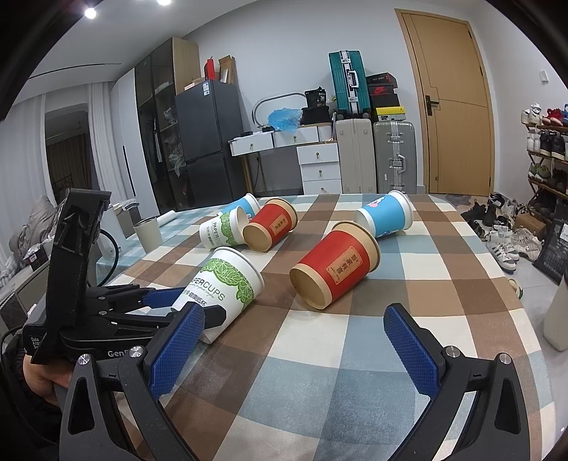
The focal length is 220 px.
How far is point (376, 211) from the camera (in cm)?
30.9
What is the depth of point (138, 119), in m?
2.060
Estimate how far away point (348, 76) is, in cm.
136.6
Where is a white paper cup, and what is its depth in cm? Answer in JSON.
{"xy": [229, 282], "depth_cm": 19.1}
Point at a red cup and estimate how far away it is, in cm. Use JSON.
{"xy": [348, 253], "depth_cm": 21.1}
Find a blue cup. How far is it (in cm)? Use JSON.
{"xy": [387, 215], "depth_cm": 30.7}
